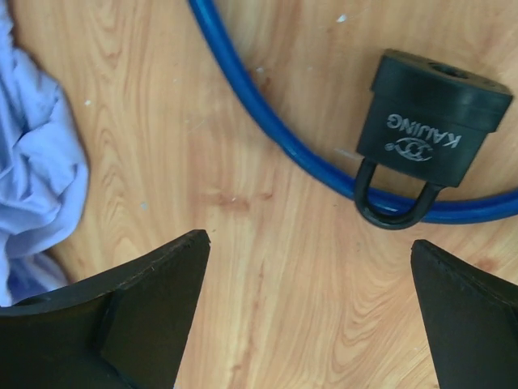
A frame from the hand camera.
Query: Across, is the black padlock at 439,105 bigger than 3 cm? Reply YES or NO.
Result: YES
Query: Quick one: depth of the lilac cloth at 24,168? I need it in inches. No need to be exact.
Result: 10 in
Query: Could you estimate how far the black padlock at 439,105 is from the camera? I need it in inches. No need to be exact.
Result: 6 in
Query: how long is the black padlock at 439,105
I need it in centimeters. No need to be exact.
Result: 8 cm
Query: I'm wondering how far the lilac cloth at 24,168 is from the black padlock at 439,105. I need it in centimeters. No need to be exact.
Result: 29 cm
